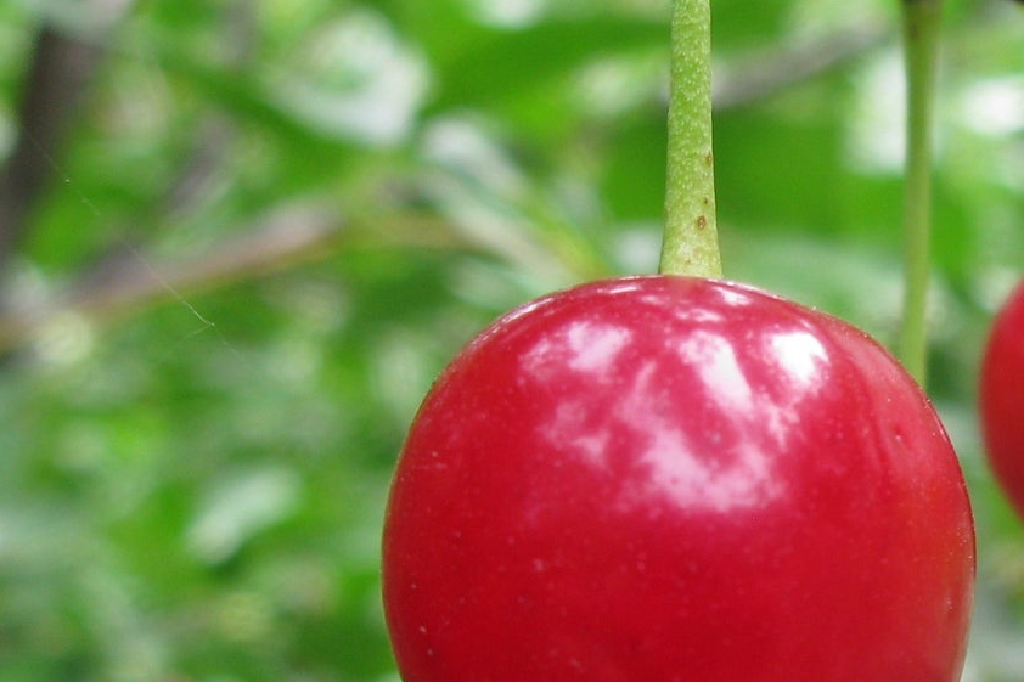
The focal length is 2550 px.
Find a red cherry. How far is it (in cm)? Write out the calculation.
Position in the image: (676, 563)
Edges: (390, 522), (968, 609)
Apparent size = √((968 − 390)² + (609 − 522)²) = 585 px
Real size ≈ 2.1 cm
Distance = focal length × real size / apparent size = 2550 × 2.1 / 585 = 9.2 cm
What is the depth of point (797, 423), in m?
0.090
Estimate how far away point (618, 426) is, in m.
0.089
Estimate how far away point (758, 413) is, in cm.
9.0
